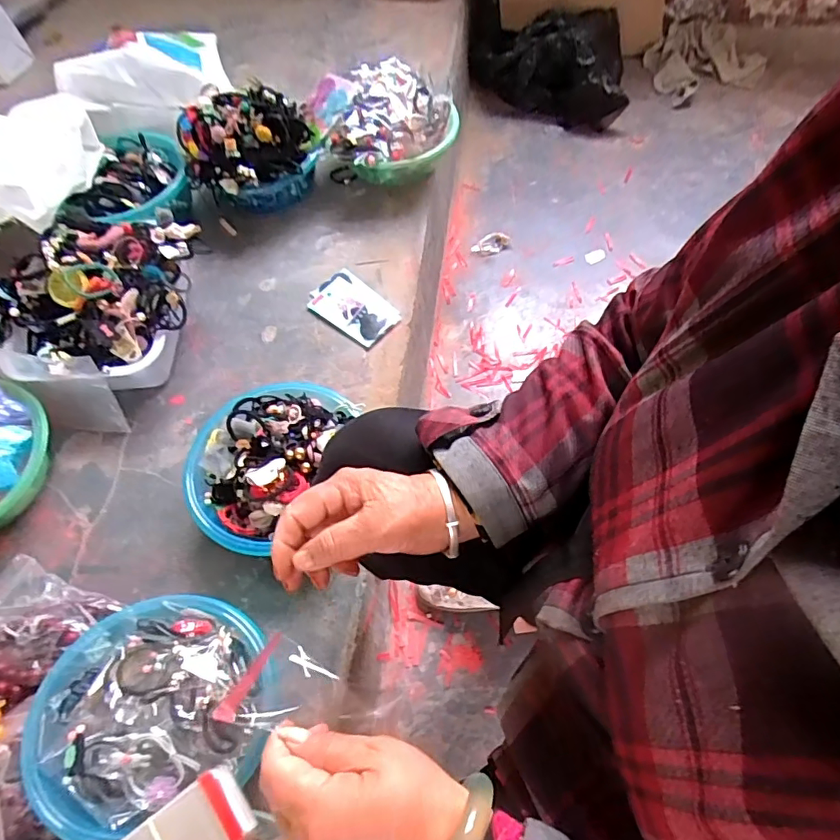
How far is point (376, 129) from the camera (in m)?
0.851
